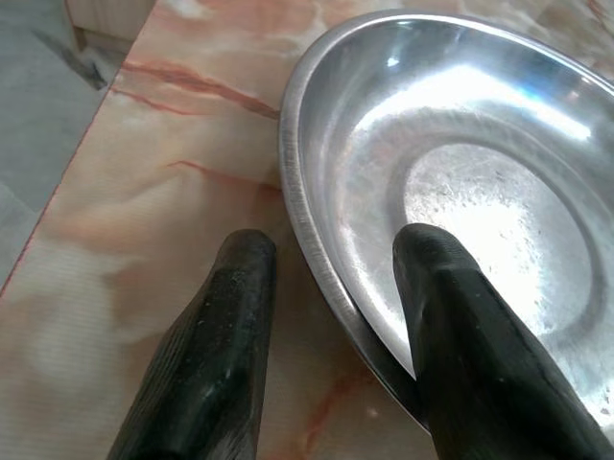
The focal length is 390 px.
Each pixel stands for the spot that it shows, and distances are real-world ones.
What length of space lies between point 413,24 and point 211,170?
0.099 meters

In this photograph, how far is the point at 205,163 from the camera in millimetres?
134

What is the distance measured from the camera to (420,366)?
0.073m

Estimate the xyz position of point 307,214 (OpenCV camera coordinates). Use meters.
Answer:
(-0.001, -0.004, 0.092)

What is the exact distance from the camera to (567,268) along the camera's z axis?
147mm

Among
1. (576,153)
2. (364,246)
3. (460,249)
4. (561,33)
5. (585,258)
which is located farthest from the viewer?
(561,33)

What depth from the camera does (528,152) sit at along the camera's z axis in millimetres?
181

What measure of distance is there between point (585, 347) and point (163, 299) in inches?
5.42

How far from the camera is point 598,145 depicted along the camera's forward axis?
18.6 centimetres

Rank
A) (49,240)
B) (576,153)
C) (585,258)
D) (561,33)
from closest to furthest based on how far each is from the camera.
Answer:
(49,240)
(585,258)
(576,153)
(561,33)

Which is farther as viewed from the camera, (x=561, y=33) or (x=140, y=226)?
(x=561, y=33)

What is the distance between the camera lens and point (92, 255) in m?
0.106

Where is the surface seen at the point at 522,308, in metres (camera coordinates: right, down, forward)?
(0.073, 0.027, 0.134)

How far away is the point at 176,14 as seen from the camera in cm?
16.8

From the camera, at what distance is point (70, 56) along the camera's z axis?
105.2cm

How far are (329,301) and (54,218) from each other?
0.271 feet

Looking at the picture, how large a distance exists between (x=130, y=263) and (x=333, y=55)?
3.65 inches

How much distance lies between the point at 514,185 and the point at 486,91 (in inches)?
1.89

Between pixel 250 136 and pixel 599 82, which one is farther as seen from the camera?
pixel 599 82

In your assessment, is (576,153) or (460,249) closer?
(460,249)

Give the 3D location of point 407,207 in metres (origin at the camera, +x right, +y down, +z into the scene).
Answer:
(0.037, -0.009, 0.149)

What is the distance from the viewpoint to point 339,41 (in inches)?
5.19

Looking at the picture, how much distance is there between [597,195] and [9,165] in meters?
1.078
